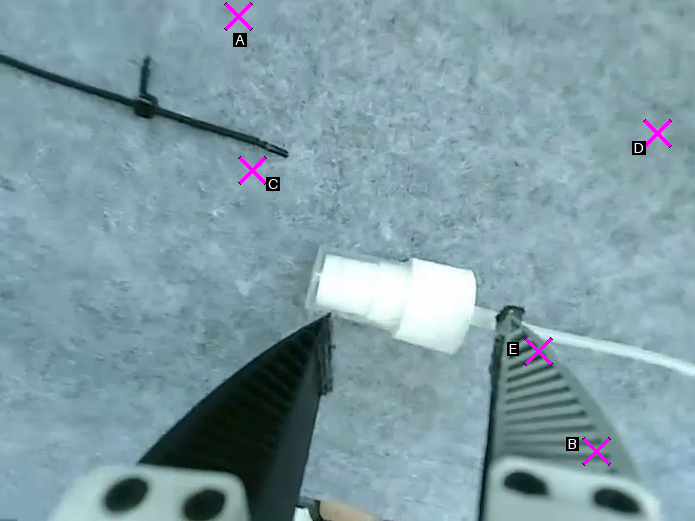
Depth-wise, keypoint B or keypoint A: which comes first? keypoint B
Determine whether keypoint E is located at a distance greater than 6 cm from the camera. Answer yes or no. yes
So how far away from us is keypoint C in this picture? approx. 12.4 cm
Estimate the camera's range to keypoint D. approx. 11.3 cm
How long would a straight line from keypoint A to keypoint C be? approx. 3.5 cm
